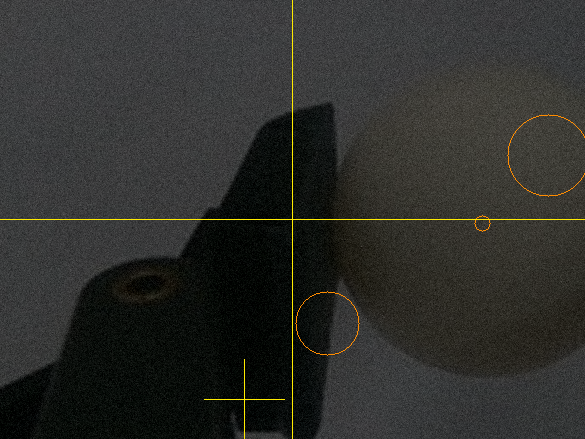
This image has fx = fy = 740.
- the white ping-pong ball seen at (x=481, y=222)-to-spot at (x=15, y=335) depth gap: 109 millimetres.
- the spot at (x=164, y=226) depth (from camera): 212 millimetres.
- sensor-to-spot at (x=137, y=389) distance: 66 millimetres.
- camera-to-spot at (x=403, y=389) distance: 187 millimetres.
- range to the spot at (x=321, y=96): 241 millimetres.
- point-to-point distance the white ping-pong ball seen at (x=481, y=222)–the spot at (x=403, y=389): 111 millimetres.
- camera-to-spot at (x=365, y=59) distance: 252 millimetres.
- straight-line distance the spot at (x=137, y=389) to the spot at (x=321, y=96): 185 millimetres.
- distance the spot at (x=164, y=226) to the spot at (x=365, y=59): 91 millimetres.
